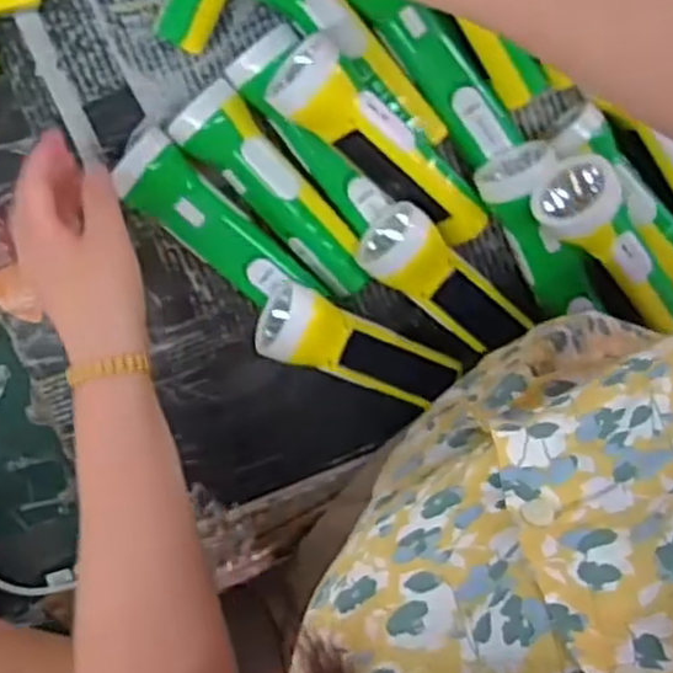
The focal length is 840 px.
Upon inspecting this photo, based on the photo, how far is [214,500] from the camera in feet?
2.236

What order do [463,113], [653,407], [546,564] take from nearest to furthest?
[546,564] → [653,407] → [463,113]

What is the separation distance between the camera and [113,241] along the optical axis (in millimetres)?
484

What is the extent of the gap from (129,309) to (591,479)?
28.2cm

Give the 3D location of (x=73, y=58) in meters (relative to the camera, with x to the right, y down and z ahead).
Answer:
(-0.186, -0.196, 0.605)

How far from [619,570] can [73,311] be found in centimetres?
33.0

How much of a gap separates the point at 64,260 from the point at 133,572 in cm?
17.7

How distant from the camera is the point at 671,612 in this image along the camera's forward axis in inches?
9.61

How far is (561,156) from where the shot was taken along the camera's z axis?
22.29 inches

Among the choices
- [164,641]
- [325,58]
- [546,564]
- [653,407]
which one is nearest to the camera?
[546,564]

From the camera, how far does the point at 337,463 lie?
66.4cm

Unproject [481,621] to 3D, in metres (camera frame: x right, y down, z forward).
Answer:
(0.048, 0.094, 0.276)

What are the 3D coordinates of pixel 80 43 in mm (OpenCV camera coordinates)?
(-180, -206, 604)

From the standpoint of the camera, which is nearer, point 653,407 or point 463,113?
point 653,407

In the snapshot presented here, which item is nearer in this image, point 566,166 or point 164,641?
point 164,641

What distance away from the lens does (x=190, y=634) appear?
0.422 metres

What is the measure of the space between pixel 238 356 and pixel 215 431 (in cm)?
6.3

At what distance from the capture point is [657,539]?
0.264 meters

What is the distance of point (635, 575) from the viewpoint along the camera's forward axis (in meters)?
0.260

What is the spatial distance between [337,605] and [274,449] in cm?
34.3

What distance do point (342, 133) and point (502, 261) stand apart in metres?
0.174

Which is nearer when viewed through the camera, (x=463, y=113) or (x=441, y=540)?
(x=441, y=540)

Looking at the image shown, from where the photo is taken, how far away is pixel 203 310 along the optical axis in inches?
25.42
